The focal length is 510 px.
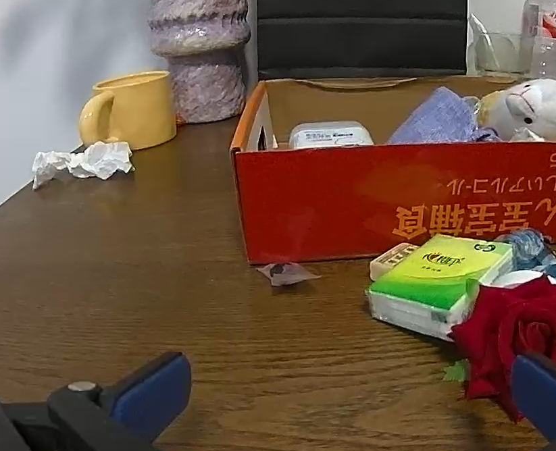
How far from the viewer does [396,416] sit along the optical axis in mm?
187

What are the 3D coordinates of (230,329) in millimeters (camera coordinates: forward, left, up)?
(252, 25, -52)

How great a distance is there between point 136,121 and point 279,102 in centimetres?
17.6

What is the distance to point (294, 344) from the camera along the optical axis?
0.774 ft

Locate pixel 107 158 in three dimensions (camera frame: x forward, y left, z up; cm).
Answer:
(49.3, 17.6, 6.8)

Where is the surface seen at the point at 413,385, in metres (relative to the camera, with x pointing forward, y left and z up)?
(0.201, -0.056, -0.068)

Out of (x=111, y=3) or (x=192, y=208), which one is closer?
(x=192, y=208)

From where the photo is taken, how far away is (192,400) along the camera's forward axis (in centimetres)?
20.8

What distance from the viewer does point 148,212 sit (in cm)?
39.7

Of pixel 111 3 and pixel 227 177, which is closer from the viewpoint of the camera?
pixel 227 177

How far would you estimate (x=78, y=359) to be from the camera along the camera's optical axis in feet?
0.781

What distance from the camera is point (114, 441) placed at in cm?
7.7

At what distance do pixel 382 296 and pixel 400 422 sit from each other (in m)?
0.068

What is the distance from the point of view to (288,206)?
28.3 centimetres

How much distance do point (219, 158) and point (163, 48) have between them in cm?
20.7

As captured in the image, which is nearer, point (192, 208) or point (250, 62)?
point (192, 208)

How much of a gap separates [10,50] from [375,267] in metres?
0.783

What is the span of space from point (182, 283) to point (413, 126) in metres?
0.203

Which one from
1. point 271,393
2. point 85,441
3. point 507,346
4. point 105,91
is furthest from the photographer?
point 105,91

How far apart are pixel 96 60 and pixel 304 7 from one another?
368 mm

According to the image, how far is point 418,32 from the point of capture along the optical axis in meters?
0.560

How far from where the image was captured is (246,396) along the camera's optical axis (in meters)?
0.208

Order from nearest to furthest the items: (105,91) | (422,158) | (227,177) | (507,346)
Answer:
1. (507,346)
2. (422,158)
3. (227,177)
4. (105,91)
